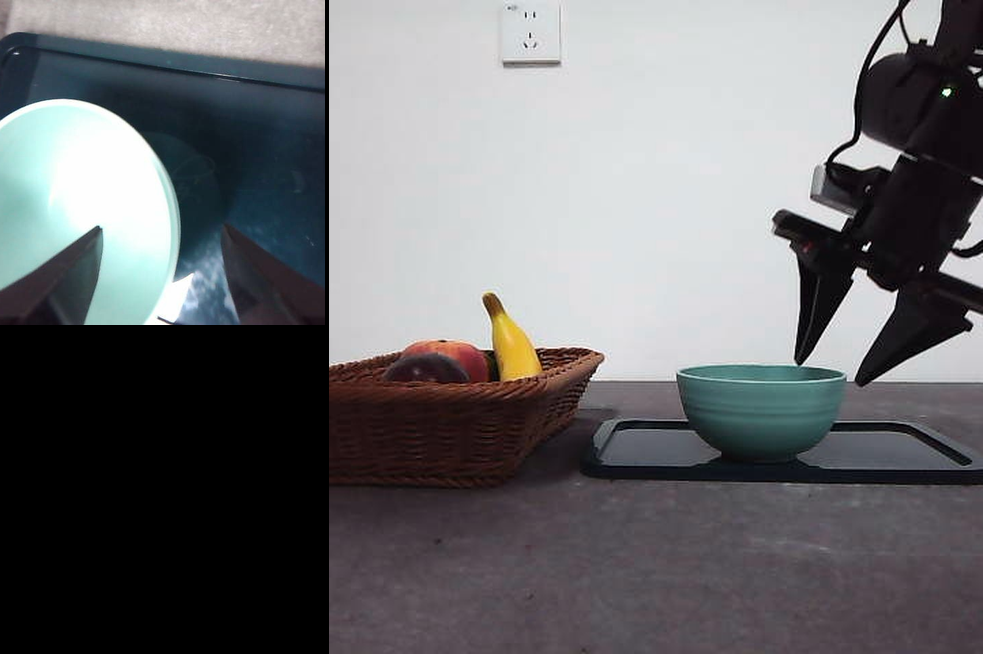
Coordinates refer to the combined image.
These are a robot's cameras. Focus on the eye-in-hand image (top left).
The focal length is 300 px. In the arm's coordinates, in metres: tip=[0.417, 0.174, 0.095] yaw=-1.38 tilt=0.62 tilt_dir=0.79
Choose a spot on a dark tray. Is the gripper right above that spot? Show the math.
Dark tray: at (277, 170)
Going straight down, the gripper lands at: (167, 233)
Error right in the picture ≈ 0.043 m
Error up in the picture ≈ 0.030 m
Picture right, in the arm's axes = (cos(yaw), sin(yaw)) = (cos(-1.38), sin(-1.38)) = (0.190, -0.982)
Picture up, in the arm's axes = (-sin(yaw), cos(yaw)) = (0.982, 0.190)
Move = error right × picture right + error up × picture up = 0.043 × (0.190, -0.982) + 0.030 × (0.982, 0.190) = (0.038, -0.037) m
Goal = tip + move = (0.417, 0.174) + (0.038, -0.037) = (0.455, 0.137) m
Distance to move = √(0.038² + (-0.037)²) = 0.053 m
Lined up (within 0.02 m)? 0.053 ≥ 0.02, so no
